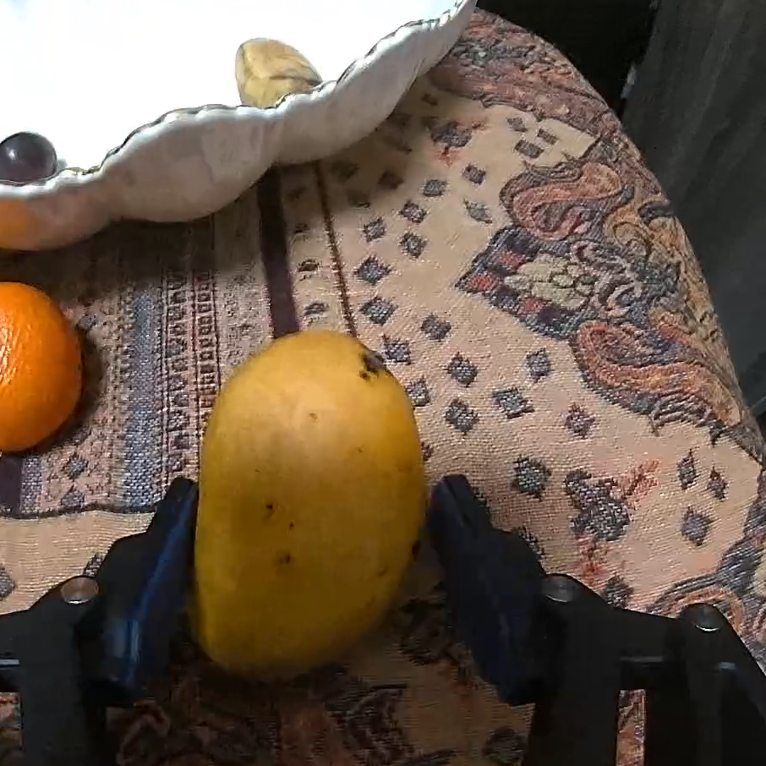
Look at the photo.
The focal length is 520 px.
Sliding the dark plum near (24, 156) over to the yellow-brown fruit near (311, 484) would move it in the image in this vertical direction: down.
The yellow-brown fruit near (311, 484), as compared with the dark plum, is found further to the right in the image.
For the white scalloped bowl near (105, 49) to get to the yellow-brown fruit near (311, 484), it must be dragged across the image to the right.
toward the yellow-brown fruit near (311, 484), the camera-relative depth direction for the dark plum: closer
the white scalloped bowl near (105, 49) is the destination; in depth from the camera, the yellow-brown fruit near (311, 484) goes farther
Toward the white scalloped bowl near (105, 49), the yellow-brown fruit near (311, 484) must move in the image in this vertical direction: up.
